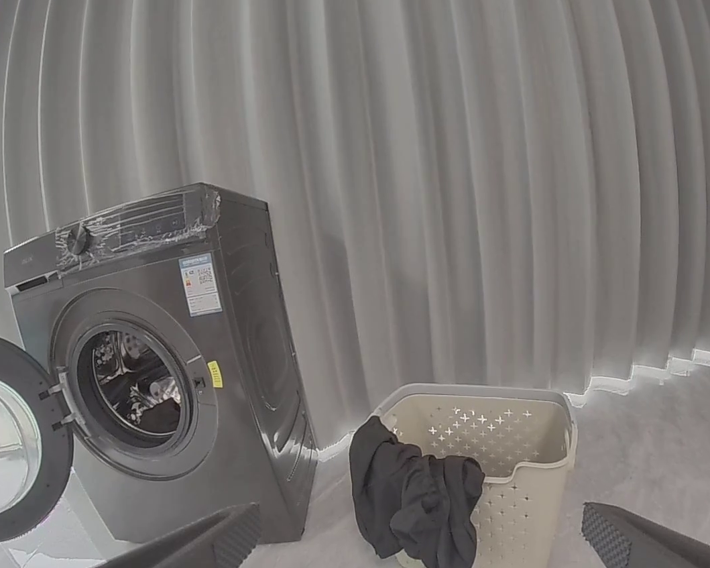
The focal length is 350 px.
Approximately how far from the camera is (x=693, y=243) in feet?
3.406

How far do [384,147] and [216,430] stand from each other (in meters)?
0.905

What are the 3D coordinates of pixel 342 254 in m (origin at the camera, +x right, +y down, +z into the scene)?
(-0.039, -0.090, 1.064)

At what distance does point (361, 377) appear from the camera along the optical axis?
3.670ft

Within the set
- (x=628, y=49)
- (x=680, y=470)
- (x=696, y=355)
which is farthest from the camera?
(x=696, y=355)

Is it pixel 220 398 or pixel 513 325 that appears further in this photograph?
pixel 513 325

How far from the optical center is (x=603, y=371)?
45.63 inches

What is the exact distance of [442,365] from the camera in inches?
43.31

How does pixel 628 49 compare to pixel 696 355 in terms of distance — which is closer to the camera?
pixel 628 49

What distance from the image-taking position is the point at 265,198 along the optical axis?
1.038 metres

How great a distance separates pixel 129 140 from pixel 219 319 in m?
0.829

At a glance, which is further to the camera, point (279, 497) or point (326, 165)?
point (326, 165)

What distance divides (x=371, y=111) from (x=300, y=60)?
28.0cm

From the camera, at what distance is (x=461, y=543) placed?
428 millimetres

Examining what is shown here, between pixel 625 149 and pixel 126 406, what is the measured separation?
1.845m

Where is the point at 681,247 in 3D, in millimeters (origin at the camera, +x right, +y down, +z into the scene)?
(1326, -204, 1055)

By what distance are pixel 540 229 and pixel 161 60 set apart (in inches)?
55.22

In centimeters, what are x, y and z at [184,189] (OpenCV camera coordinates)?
(-32.2, -18.0, 63.4)

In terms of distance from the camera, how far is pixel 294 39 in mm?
1026

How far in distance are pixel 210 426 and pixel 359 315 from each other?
54.1 centimetres

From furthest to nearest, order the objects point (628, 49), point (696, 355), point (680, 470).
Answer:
point (696, 355), point (628, 49), point (680, 470)

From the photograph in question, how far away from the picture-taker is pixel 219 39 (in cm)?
101.0

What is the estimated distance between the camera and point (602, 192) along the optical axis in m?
1.051
